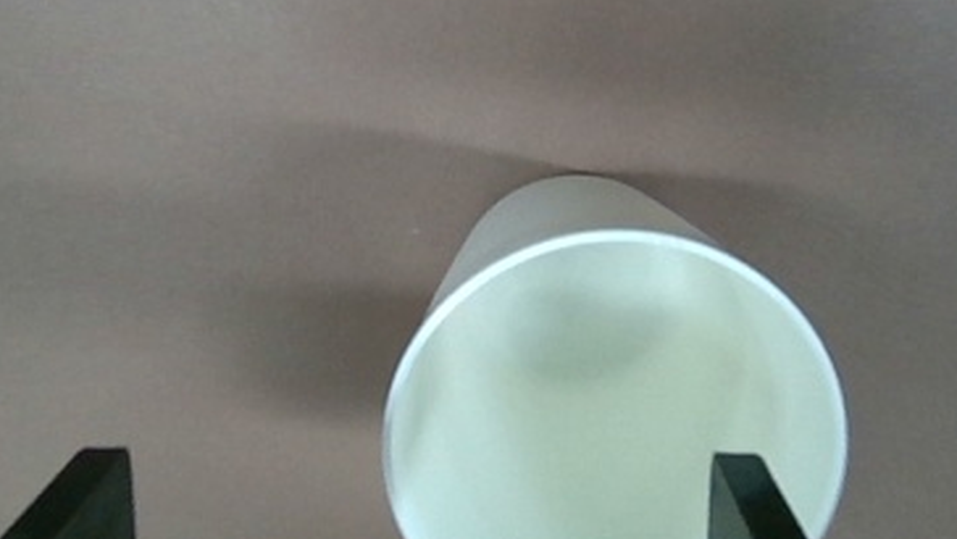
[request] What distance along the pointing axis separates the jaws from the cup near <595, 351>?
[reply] 0.086 metres
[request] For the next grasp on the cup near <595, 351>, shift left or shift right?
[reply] Right
